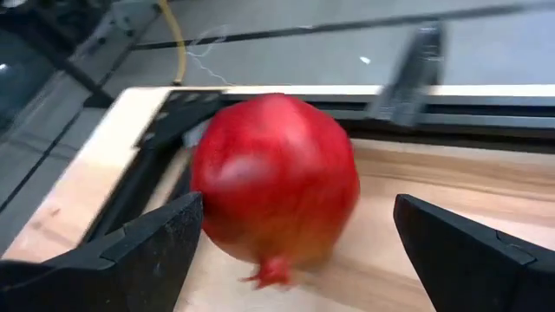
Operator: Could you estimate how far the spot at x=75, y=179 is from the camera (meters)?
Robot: 0.264
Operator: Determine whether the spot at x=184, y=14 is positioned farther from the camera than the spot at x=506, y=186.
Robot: yes
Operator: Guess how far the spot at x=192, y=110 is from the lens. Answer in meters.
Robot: 0.219
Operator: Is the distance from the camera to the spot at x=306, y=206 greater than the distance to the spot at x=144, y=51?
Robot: no
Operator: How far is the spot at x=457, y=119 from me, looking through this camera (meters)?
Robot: 0.145
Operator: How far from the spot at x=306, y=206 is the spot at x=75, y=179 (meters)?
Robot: 0.260
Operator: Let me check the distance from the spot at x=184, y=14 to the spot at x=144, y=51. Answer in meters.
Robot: 0.514
